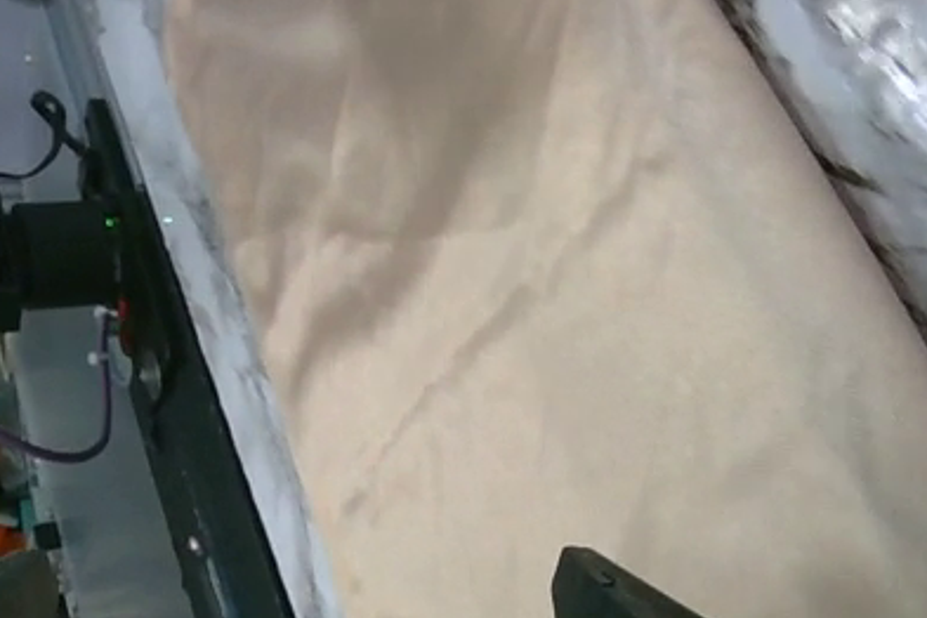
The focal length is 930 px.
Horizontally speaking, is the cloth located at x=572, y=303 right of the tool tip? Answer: Yes.
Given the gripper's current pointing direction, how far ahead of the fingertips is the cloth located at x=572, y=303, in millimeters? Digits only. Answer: 87
